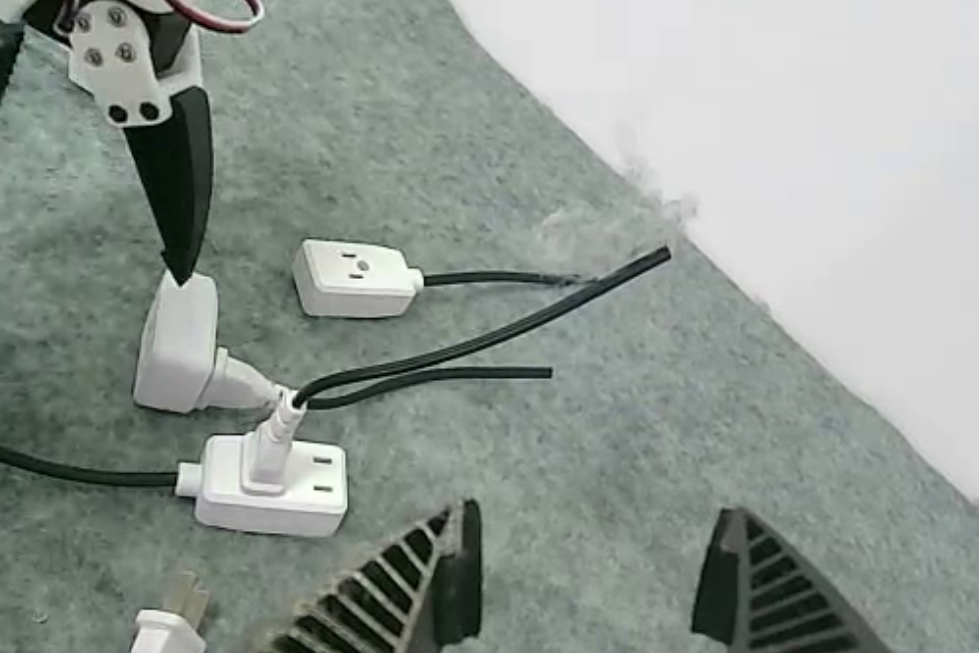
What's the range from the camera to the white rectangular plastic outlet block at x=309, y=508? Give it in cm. 30.6 cm.
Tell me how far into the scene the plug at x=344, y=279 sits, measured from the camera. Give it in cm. 38.1 cm.
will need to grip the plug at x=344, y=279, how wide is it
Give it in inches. 1.3 in
